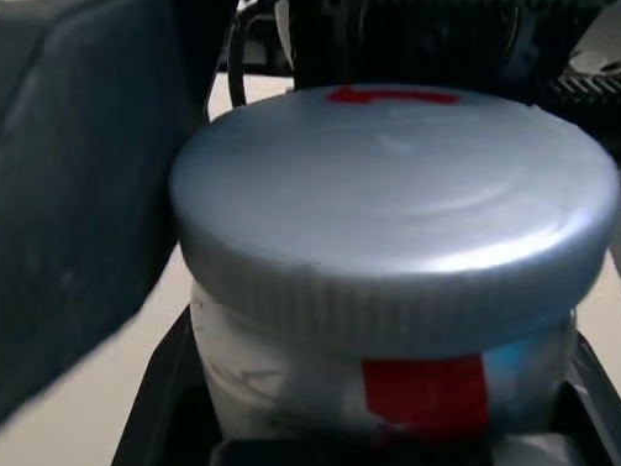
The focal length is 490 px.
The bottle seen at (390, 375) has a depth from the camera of 2 inches.
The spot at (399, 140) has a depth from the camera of 3 inches.
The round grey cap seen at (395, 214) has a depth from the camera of 2 inches.
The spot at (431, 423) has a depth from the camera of 2 inches.
